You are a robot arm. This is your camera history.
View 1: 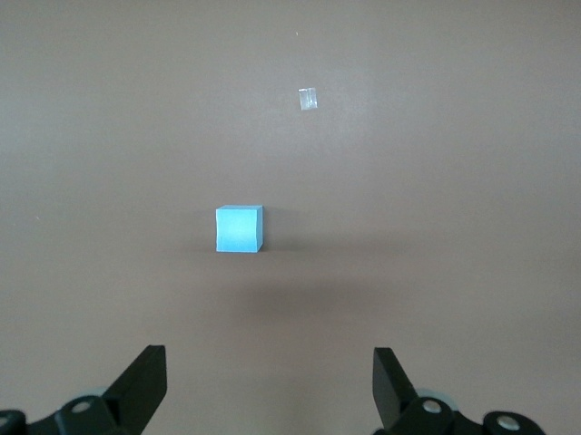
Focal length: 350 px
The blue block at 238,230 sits 50 cm from the camera.
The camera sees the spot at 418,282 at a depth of 55 cm.
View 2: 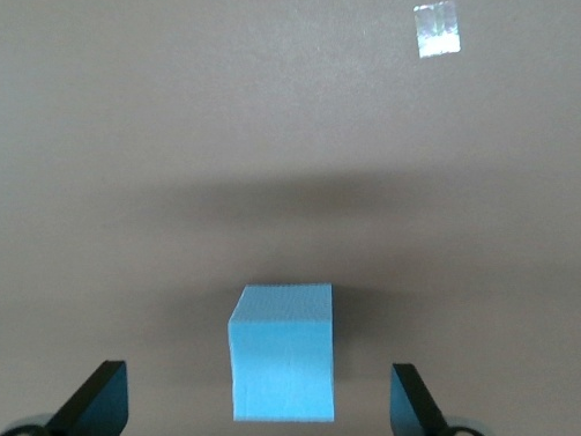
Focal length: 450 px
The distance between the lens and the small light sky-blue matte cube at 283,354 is 25 cm.
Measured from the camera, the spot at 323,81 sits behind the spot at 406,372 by 13 cm.
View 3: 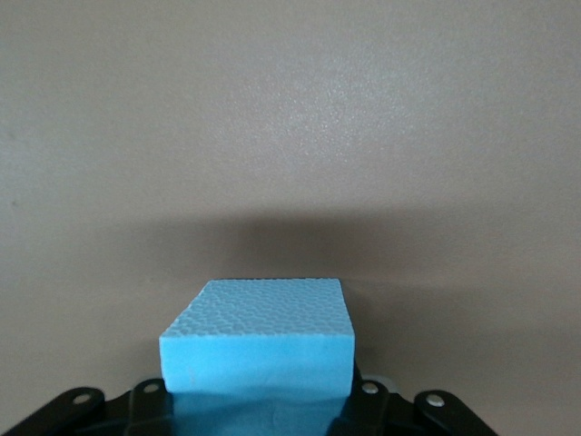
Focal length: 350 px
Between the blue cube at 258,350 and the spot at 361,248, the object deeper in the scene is the spot at 361,248.
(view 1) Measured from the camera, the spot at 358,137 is 52 cm away.
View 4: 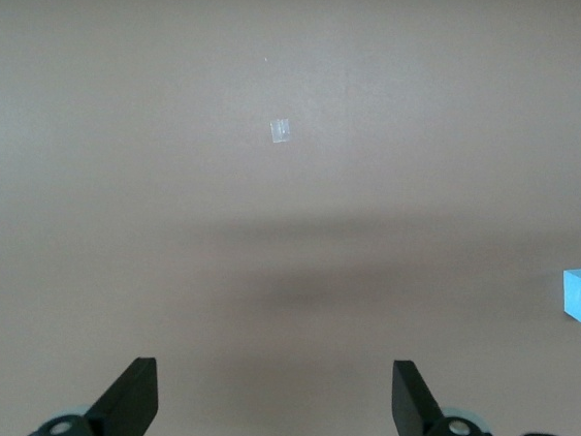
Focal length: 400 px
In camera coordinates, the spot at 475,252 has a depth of 54 cm.
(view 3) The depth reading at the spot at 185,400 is 10 cm.
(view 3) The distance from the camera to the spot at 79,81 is 14 cm.
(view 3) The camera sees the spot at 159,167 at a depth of 14 cm.
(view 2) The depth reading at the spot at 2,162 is 30 cm.
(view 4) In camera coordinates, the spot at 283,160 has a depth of 54 cm.
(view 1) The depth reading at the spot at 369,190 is 53 cm.
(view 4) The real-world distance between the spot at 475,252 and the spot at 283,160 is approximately 29 cm.
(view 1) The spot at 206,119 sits 52 cm from the camera.
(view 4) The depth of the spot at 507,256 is 54 cm.
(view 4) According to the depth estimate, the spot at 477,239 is 54 cm from the camera.
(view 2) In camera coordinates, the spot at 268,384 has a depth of 26 cm.
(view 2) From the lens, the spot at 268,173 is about 29 cm away.
